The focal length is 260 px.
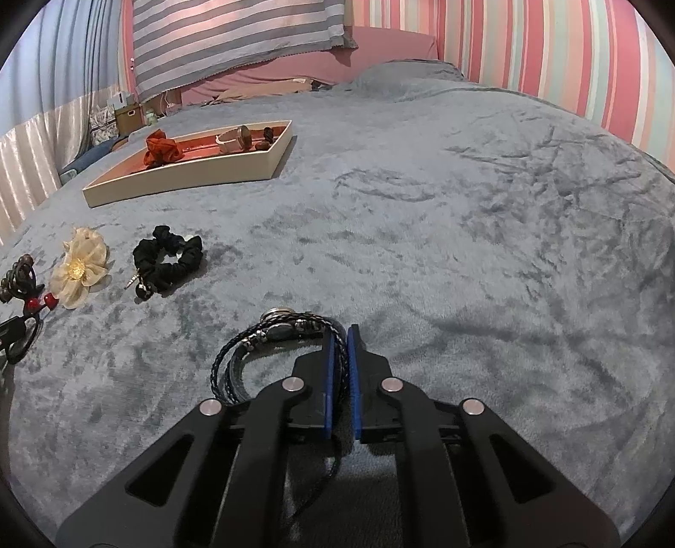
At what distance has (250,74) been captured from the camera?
1.432 m

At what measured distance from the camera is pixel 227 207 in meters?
0.237

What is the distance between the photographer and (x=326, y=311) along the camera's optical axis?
15.3cm

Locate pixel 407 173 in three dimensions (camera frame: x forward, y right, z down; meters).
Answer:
(0.280, 0.081, -0.116)

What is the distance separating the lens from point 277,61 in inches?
54.99

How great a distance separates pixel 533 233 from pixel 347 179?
0.653 ft

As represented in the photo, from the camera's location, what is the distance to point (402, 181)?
26.5cm

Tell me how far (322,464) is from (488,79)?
171.2 centimetres

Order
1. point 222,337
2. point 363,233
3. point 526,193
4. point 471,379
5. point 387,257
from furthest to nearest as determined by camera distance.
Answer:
point 526,193 → point 363,233 → point 387,257 → point 222,337 → point 471,379

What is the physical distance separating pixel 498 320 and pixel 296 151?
1.144 feet

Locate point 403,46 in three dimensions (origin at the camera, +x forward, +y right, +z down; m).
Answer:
(1.346, 0.485, -1.663)

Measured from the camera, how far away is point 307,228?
21.0 centimetres

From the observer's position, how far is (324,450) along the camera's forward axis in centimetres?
8.9

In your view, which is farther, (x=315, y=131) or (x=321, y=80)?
(x=321, y=80)

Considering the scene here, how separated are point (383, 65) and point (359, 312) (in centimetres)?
181.8

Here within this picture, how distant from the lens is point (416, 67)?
4.003ft

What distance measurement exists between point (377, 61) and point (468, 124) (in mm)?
1684

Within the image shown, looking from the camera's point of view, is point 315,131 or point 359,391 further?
point 315,131

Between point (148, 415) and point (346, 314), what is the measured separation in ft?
0.411

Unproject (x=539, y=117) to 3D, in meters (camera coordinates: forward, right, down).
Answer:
(0.287, 0.345, -0.265)

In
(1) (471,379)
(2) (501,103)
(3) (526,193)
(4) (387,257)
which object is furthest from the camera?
(2) (501,103)

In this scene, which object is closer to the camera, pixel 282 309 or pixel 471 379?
pixel 471 379

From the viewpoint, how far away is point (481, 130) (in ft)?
1.091
